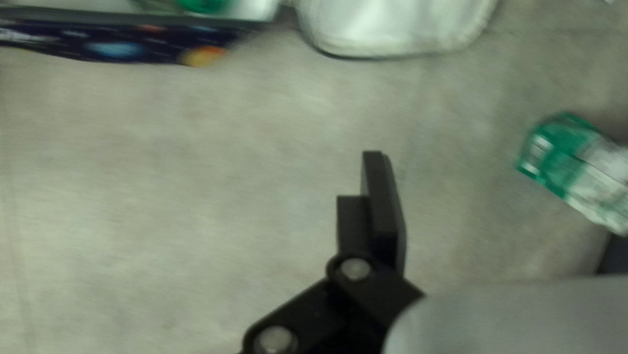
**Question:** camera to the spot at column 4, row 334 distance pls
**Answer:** The depth of the spot at column 4, row 334 is 410 millimeters.

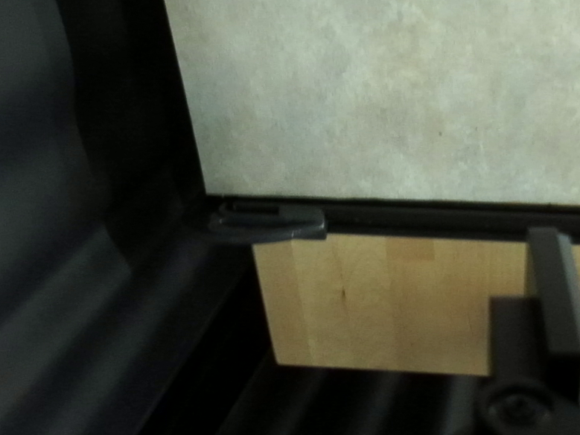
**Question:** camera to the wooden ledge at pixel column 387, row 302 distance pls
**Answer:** The depth of the wooden ledge at pixel column 387, row 302 is 600 millimeters.

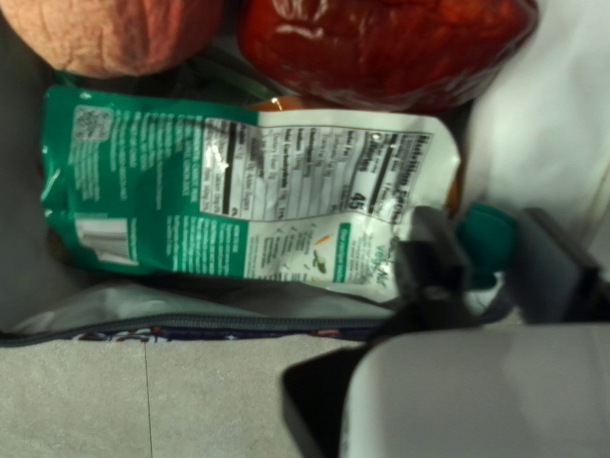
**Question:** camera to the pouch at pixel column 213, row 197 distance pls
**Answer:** The depth of the pouch at pixel column 213, row 197 is 155 millimeters.

